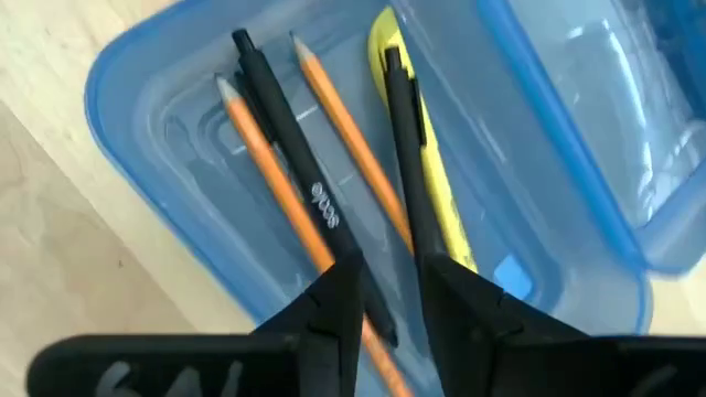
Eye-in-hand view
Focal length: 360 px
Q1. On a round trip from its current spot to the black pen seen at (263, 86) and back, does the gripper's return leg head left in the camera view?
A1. no

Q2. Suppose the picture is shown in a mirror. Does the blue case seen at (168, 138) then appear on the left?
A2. no

